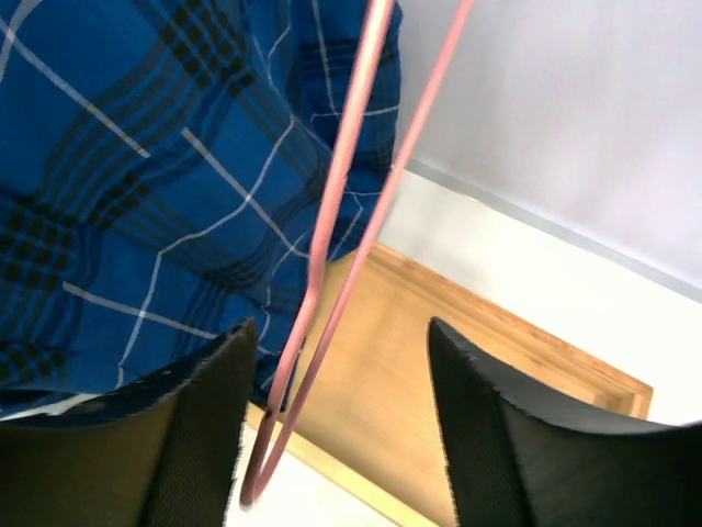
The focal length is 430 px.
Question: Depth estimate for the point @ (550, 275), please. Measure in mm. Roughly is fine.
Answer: 546 mm

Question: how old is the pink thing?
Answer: i can't tell its age from a photo.

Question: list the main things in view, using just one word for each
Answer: cloth, wire, tray, gripper

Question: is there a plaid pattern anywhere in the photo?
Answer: yes, there's a plaid pattern on the left side.

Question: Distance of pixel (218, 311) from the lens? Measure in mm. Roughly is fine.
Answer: 328 mm

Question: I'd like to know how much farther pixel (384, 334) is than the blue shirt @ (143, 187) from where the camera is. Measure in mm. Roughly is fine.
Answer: 273 mm

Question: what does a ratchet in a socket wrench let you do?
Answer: it lets you keep turning a bolt one way without taking the wrench off between strokes.

